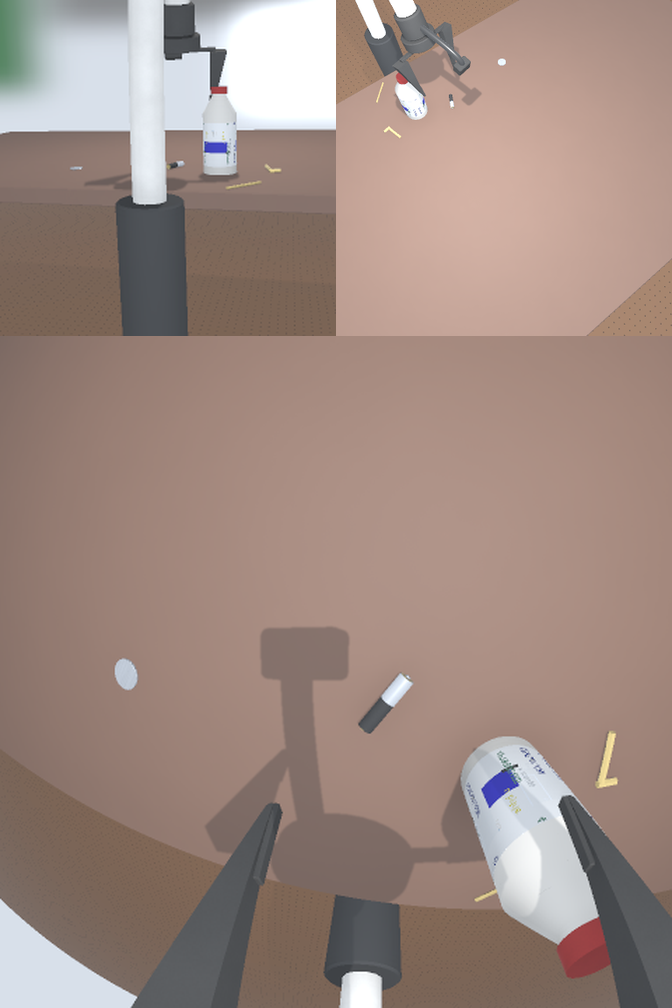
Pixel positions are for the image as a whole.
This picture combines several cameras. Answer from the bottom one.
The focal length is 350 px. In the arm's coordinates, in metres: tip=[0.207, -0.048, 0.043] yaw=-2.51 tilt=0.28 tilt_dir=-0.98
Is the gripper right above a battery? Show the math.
Battery: pixel (386, 703)
Where the gripper would land: (409, 710)
Offset right in the image ≈ -0.015 m
Offset up in the image ≈ 0.010 m
Image right, in the arm's axes = (cos(yaw), sin(yaw)) = (cos(-2.51), sin(-2.51)) = (-0.807, -0.590)
Image up, in the arm's axes = (-sin(yaw), cos(yaw)) = (0.590, -0.807)
Move = offset right · image right + offset up · image up = -0.015 · (-0.807, -0.590) + 0.010 · (0.590, -0.807) = (0.018, 0.001) m
Goal = tip + move = (0.207, -0.048) + (0.018, 0.001) = (0.225, -0.047) m
Distance to move = √(0.018² + 0.001²) = 0.018 m
Lined up (within 0.02 m)? 0.018 < 0.02, so yes
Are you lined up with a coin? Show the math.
Coin: pixel (127, 674)
Where the gripper would land: (409, 710)
Offset right in the image ≈ -0.218 m
Offset up in the image ≈ 0.028 m
Image right, in the arm's axes = (cos(yaw), sin(yaw)) = (cos(-2.51), sin(-2.51)) = (-0.807, -0.590)
Image up, in the arm's axes = (-sin(yaw), cos(yaw)) = (0.590, -0.807)
Move = offset right · image right + offset up · image up = -0.218 · (-0.807, -0.590) + 0.028 · (0.590, -0.807) = (0.192, 0.106) m
Goal = tip + move = (0.207, -0.048) + (0.192, 0.106) = (0.399, 0.058) m
Distance to move = √(0.192² + 0.106²) = 0.219 m
Lined up (within 0.02 m)? 0.219 ≥ 0.02, so no
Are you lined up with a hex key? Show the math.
Hex key: pixel (605, 764)
Where the gripper would land: (409, 710)
Offset right in the image ≈ 0.159 m
Offset up in the image ≈ -0.050 m
Image right, in the arm's axes = (cos(yaw), sin(yaw)) = (cos(-2.51), sin(-2.51)) = (-0.807, -0.590)
Image up, in the arm's axes = (-sin(yaw), cos(yaw)) = (0.590, -0.807)
Move = offset right · image right + offset up · image up = 0.159 · (-0.807, -0.590) + (-0.050) · (0.590, -0.807) = (-0.158, -0.053) m
Goal = tip + move = (0.207, -0.048) + (-0.158, -0.053) = (0.049, -0.101) m
Distance to move = √((-0.158)² + (-0.053)²) = 0.167 m
Lined up (within 0.02 m)? 0.167 ≥ 0.02, so no
